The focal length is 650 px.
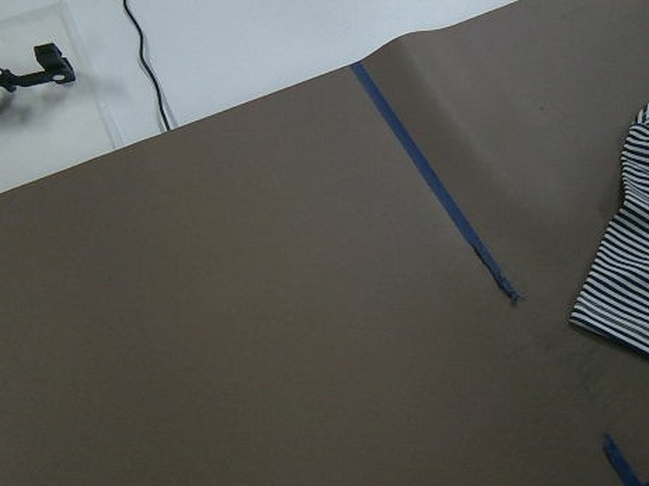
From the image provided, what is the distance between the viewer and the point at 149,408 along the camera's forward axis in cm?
43.5

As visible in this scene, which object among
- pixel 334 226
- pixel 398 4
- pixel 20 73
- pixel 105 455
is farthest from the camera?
pixel 398 4

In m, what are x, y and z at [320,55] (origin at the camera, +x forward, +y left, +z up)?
(0.713, 0.004, 0.205)

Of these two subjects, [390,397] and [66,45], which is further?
[66,45]

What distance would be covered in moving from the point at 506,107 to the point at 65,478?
0.431m

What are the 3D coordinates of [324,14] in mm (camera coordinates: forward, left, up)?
(741, 0, 260)

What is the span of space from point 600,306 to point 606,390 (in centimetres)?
6.1

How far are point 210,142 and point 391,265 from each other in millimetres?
179

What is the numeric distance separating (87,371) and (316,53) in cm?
42.4

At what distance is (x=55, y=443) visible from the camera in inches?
16.75

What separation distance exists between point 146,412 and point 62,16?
50.7cm

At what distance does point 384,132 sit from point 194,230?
6.81 inches

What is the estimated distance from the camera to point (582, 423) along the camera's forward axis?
424 mm

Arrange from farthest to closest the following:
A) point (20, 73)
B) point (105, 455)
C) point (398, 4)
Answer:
point (398, 4) → point (20, 73) → point (105, 455)

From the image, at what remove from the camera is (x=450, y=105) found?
1.793 ft

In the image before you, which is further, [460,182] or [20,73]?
[20,73]

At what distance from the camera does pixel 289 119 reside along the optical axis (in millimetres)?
541

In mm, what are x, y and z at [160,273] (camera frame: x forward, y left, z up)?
(479, 118, -22)

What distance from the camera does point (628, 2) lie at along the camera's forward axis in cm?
60.2

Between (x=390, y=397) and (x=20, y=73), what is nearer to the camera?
(x=390, y=397)

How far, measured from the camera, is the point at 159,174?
51.8cm

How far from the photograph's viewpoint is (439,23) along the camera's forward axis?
73.6 cm

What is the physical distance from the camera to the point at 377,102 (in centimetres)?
54.8
